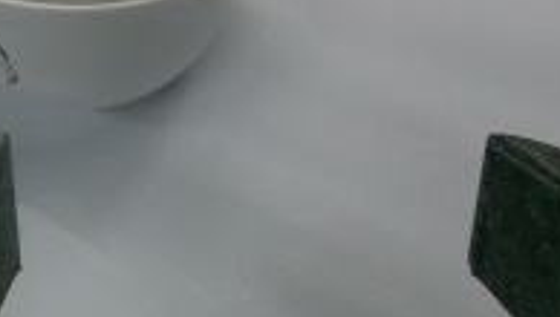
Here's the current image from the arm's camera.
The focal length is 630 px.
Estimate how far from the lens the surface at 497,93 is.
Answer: 18 cm
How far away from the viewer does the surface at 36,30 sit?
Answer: 13 cm
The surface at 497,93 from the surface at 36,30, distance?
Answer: 12 cm
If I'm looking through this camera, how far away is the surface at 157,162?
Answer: 17 cm
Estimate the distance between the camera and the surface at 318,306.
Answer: 15 cm
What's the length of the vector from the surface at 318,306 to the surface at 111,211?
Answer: 6 cm
